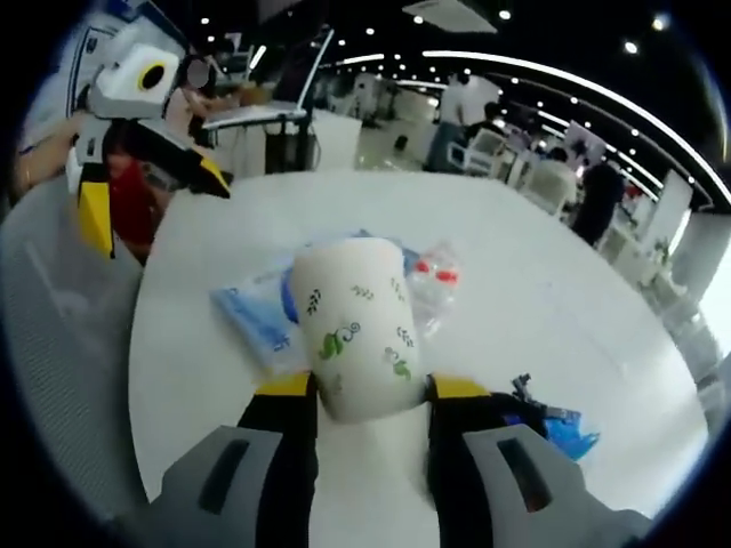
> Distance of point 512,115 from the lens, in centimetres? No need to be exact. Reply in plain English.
From where the picture was taken, point 512,115 is about 241 centimetres away.
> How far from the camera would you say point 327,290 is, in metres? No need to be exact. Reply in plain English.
The camera is separated from point 327,290 by 0.10 metres.
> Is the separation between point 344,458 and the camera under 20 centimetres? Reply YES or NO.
YES
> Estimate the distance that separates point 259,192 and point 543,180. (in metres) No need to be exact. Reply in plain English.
Measured point to point, point 259,192 and point 543,180 are 2.42 metres apart.
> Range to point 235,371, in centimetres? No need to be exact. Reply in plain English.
The distance between the lens and point 235,371 is 16 centimetres.
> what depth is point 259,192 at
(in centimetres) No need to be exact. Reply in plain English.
Point 259,192 lies at roughly 42 centimetres from the camera.
